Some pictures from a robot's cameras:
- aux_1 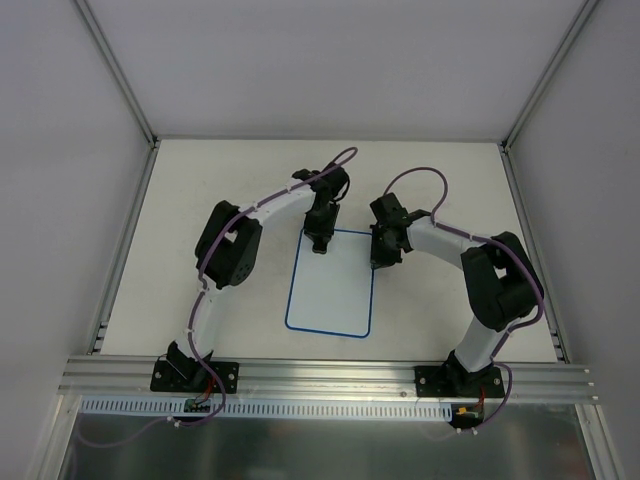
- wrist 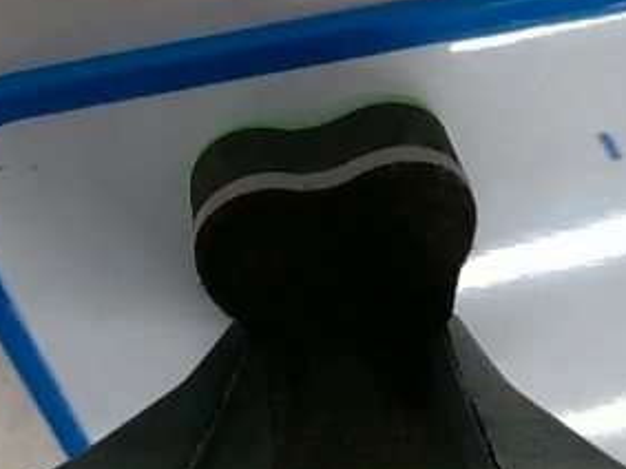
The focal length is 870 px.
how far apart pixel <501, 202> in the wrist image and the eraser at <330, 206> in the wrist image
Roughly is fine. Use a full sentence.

The vector from pixel <501, 202> in the wrist image to the eraser at <330, 206> in the wrist image has a length of 4 centimetres.

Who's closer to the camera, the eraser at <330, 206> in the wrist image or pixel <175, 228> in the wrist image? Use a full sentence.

When the eraser at <330, 206> in the wrist image and pixel <175, 228> in the wrist image are compared by distance to the camera, the closer is the eraser at <330, 206> in the wrist image.

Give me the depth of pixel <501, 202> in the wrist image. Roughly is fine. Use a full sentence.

The z-distance from the camera to pixel <501, 202> in the wrist image is 14 centimetres.

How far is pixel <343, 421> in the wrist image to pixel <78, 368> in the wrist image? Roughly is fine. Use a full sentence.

The segment joining pixel <343, 421> in the wrist image and pixel <78, 368> in the wrist image has a length of 6 centimetres.

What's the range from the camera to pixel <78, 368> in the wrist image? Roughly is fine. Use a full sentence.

The range from the camera to pixel <78, 368> in the wrist image is 17 centimetres.

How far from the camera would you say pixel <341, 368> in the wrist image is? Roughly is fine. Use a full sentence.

The depth of pixel <341, 368> in the wrist image is 14 centimetres.

